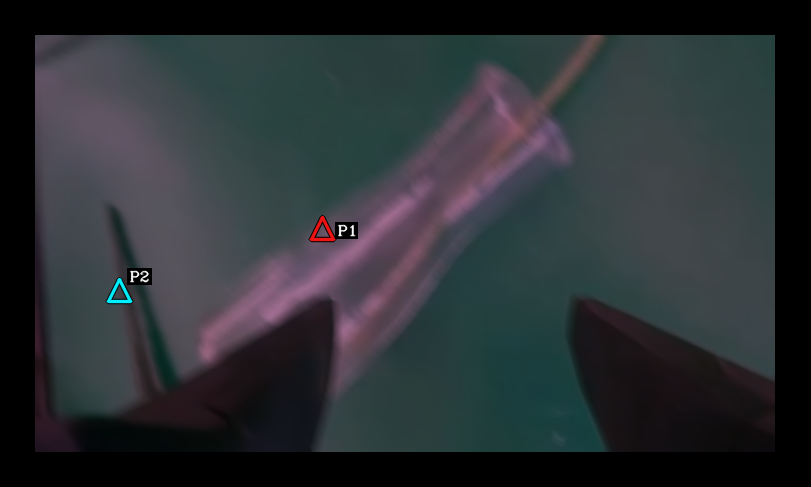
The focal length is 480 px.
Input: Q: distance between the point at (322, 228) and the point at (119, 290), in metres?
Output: 0.131 metres
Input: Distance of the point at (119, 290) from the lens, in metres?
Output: 0.254 metres
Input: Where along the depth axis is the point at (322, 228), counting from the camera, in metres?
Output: 0.207 metres
